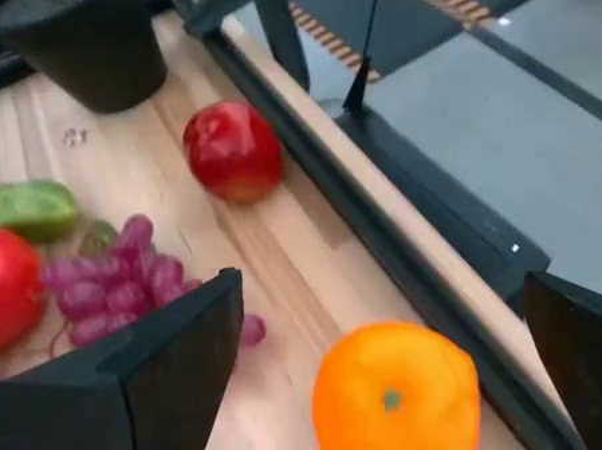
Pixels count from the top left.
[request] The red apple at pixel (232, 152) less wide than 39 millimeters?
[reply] no
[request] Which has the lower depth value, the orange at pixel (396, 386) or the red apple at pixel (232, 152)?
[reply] the orange
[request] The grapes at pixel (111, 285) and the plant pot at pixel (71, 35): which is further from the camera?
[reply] the plant pot
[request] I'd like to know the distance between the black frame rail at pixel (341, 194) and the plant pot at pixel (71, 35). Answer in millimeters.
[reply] 223 millimeters
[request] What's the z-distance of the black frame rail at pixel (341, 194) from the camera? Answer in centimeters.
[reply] 27.3 centimeters
